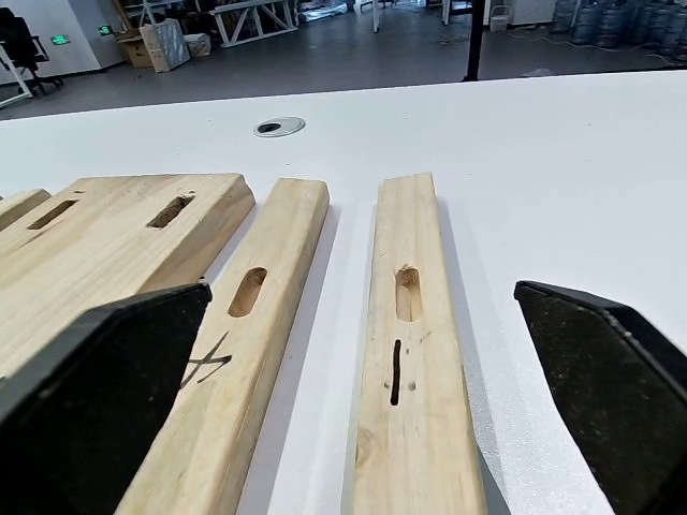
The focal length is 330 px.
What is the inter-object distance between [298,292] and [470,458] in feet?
0.331

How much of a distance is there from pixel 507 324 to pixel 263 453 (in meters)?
0.115

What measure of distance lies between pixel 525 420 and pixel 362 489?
68 millimetres

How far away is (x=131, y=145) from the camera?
388 mm

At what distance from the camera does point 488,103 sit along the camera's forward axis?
355mm

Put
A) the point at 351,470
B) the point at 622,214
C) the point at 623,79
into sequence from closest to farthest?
the point at 351,470
the point at 622,214
the point at 623,79

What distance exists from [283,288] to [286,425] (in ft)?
0.186

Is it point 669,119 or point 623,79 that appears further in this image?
point 623,79

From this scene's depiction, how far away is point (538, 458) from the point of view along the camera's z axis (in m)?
0.110

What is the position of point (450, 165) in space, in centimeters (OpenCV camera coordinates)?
(7.7, -8.8, 26.7)

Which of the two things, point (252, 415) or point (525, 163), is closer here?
point (252, 415)

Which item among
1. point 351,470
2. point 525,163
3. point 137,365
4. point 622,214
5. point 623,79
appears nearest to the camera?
point 137,365

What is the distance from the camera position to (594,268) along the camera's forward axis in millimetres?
170

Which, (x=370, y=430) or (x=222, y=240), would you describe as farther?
(x=222, y=240)

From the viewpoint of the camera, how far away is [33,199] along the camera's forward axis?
0.847ft

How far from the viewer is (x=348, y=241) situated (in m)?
0.206

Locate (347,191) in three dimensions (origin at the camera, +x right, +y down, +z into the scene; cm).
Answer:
(-0.7, -6.3, 25.2)

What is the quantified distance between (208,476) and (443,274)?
110mm

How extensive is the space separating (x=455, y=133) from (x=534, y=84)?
164mm

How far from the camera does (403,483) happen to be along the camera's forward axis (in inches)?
3.46

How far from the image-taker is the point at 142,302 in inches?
2.76

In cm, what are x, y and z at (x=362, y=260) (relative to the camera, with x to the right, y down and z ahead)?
(0.4, -0.8, 19.2)

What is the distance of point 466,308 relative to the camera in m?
0.159
